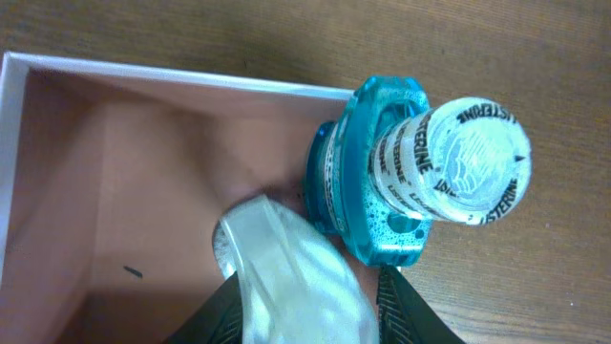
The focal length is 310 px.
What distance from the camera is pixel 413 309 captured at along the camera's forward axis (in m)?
0.07

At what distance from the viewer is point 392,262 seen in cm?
11.8

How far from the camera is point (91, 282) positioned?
22.2cm

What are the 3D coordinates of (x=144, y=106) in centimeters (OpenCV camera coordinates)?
(-11.9, -4.8, 23.2)

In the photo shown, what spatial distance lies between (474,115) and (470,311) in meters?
0.25

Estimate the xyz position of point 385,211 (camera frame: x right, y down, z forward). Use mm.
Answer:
(30, 15, 113)

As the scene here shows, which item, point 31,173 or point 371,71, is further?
point 371,71

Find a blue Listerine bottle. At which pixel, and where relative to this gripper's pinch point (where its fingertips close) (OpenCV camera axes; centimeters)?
(419, 163), offset (2.8, -3.7, -2.2)

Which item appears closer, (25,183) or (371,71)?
(25,183)

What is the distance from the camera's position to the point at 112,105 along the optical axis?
0.23m

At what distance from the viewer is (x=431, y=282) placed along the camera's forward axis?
0.26 meters

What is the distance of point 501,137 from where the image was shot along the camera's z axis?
0.07 metres

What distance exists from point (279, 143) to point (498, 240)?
206 mm

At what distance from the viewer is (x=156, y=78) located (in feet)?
0.50

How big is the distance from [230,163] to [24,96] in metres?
0.12

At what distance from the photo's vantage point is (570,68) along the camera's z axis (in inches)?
11.15

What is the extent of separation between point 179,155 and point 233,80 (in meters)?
0.10

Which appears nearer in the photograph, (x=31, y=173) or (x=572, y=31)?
(x=31, y=173)
